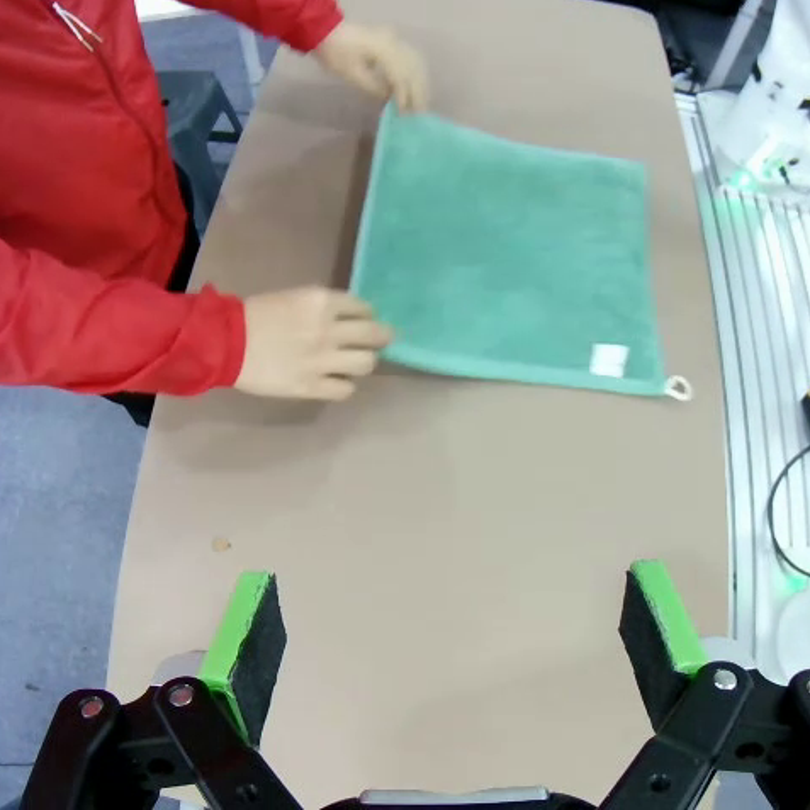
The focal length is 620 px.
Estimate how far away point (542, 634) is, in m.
0.537
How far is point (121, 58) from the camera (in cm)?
43.3
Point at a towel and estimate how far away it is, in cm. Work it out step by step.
Position in the image: (503, 250)
Edges: (359, 233), (649, 281)
Apparent size = √((649 − 359)² + (281 − 233)²) = 294 px
Physical size ≈ 33.2 cm
Depth = focal length × physical size / apparent size = 620 × 33.2 / 294 = 70.0 cm
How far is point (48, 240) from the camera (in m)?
0.493
